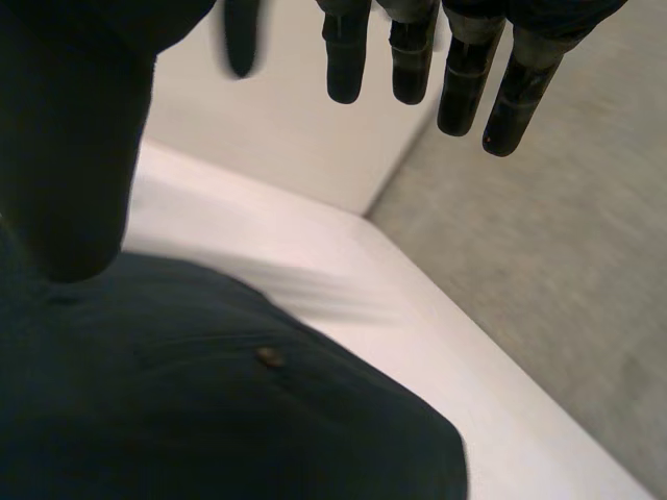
Out of the spot at (348, 201) and the spot at (369, 45), the one further from the camera is the spot at (348, 201).
Out of the spot at (393, 350) and the spot at (606, 99), the one further from the camera is the spot at (606, 99).
Out of the spot at (174, 168) and the spot at (399, 261), the one further from the camera is the spot at (399, 261).
Seen from the camera, the spot at (466, 288) lies at a depth of 0.765 metres.
From the spot at (399, 261) to the spot at (174, 168) it is 0.448 metres.
The straight-line distance between the spot at (369, 45) and the spot at (348, 201) is 0.328 metres.
The estimated distance from the spot at (393, 350) to the spot at (466, 288) is 0.343 metres.
